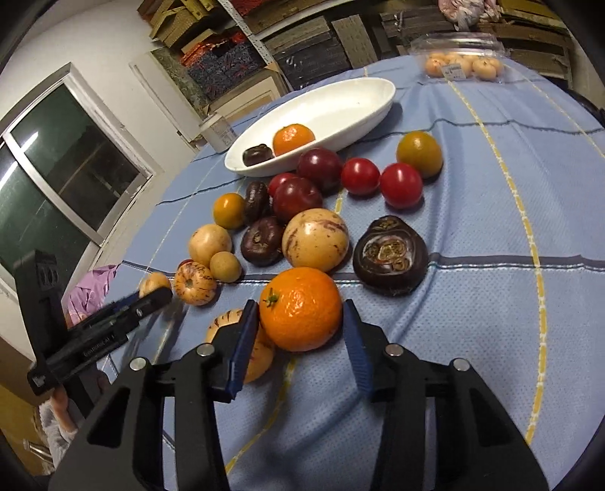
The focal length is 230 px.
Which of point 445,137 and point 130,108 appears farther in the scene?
point 130,108

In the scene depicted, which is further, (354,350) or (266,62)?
(266,62)

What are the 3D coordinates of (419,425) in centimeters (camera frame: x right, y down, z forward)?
(3.1, 4.6, 4.1)

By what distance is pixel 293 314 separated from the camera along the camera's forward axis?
0.10 m

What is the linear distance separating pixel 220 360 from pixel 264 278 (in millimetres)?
110

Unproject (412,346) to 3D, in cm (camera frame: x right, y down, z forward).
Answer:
(5.8, 5.0, 10.0)

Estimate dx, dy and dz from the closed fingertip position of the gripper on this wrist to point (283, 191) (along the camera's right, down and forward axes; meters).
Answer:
(-0.013, -0.080, 0.044)

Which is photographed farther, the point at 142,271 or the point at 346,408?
the point at 142,271

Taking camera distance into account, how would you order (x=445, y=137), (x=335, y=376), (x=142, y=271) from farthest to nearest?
(x=142, y=271), (x=445, y=137), (x=335, y=376)

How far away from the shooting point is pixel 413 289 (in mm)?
116

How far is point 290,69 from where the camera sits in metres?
1.08

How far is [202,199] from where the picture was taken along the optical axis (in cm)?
36.2

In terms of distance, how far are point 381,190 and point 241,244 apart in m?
0.12

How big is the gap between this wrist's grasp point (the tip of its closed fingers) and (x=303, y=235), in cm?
4.6

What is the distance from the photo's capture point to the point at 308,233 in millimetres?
140

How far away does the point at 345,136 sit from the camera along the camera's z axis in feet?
0.65

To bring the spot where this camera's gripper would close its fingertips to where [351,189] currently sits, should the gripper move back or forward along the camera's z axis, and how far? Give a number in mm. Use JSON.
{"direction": "forward", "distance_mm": 45}

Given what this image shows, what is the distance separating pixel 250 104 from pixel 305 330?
1.51 m

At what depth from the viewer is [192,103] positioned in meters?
1.32

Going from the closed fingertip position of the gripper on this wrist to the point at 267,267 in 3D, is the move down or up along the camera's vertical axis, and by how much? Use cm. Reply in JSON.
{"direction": "up", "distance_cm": 2.1}

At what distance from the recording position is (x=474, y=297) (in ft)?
0.32

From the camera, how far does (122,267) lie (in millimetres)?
387

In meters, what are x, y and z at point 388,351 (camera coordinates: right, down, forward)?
(0.032, 0.037, 0.074)

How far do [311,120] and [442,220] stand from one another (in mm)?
290

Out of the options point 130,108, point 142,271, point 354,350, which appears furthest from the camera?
point 130,108

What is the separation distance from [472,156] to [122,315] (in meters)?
0.32

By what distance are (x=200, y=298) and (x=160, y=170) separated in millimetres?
1444
